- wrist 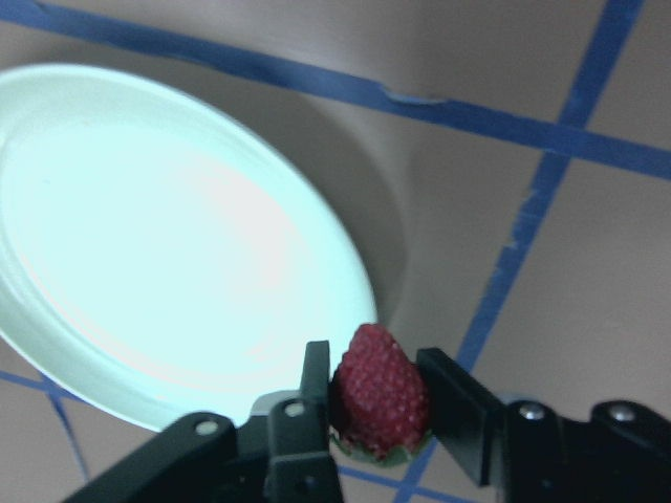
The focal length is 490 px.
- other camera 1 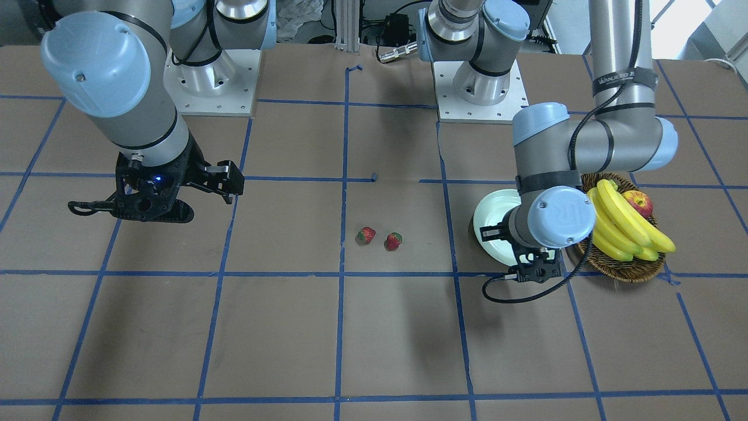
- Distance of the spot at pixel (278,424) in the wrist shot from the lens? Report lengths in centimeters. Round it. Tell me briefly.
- Somewhere near 10 cm.
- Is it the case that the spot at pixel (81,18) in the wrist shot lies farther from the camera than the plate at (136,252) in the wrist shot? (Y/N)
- N
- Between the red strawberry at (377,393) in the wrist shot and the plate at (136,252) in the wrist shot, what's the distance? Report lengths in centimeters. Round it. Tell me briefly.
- Best guess: 14 cm.
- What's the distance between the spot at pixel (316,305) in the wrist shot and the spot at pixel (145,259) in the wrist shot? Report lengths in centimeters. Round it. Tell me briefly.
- I'd say 8 cm.
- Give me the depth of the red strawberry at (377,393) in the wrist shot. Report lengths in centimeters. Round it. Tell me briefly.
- It's 13 cm away.
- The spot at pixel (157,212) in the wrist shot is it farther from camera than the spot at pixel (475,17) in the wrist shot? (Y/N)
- Y
